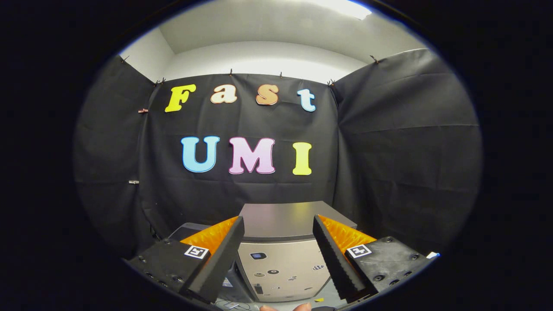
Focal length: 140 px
Which sits further from the lens, pixel column 218, row 131 or the washing machine located at column 283, row 258? Use a full sentence.
Of the washing machine located at column 283, row 258 and pixel column 218, row 131, the camera is farther from pixel column 218, row 131.

Depth estimate for pixel column 227, row 162, please. Use a full sentence.
The camera's distance to pixel column 227, row 162 comes out to 1029 millimetres.

Range to pixel column 216, row 77? Tell me briefly.
Pixel column 216, row 77 is at a depth of 1024 millimetres.

How far is pixel column 277, row 86 from me, looking through this camera? Use a full sentence.
Along the camera's viewing axis, pixel column 277, row 86 is 1143 millimetres out.

I need to know: is pixel column 229, row 194 over 510 millimetres from the camera? (Y/N)
Y

Quick one: depth of pixel column 306, row 135? Tell me briefly.
The depth of pixel column 306, row 135 is 1159 millimetres.

